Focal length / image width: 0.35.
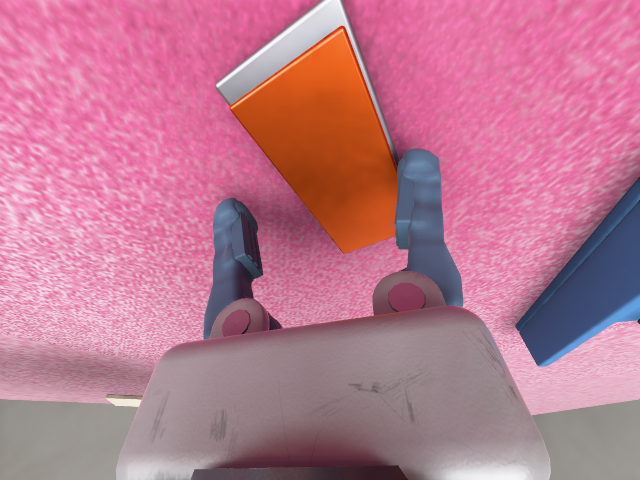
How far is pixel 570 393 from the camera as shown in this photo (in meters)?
0.58

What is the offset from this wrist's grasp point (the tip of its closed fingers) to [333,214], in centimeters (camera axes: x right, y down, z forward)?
(0.7, 0.9, 1.5)

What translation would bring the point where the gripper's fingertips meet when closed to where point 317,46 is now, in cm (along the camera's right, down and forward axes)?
(-0.1, -4.1, -4.0)

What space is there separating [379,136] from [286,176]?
45mm

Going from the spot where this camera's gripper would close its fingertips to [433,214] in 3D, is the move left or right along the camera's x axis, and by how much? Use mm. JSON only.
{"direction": "right", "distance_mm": 38}

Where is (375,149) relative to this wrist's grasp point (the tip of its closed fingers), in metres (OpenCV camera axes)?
(0.024, -0.017, -0.013)

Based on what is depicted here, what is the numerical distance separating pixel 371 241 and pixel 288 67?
10.1cm

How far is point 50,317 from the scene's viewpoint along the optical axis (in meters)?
0.25

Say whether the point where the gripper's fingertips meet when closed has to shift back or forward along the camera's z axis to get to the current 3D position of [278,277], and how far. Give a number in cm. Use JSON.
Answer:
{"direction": "forward", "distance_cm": 8.0}

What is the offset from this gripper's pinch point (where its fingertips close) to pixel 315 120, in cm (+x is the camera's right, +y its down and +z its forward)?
(-0.2, -2.5, -2.2)

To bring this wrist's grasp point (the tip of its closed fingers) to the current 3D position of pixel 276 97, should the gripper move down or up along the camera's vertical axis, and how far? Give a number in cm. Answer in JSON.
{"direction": "up", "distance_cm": 3.0}

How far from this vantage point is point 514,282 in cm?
21.1

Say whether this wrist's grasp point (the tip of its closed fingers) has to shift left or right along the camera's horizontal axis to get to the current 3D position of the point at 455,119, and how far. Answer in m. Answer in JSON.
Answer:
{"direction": "right", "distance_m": 0.060}

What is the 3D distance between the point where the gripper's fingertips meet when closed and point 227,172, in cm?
5.0

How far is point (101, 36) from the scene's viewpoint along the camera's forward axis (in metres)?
0.09

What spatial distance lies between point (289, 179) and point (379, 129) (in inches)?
1.81

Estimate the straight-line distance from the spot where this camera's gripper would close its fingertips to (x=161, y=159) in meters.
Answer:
0.08

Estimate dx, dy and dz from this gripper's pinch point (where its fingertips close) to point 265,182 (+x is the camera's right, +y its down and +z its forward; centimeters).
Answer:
(-3.0, -0.8, 1.2)

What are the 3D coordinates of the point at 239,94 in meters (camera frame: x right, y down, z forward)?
(-0.032, -0.058, 0.097)

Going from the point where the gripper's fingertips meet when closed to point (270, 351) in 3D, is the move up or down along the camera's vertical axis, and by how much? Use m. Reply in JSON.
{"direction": "down", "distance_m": 0.046}
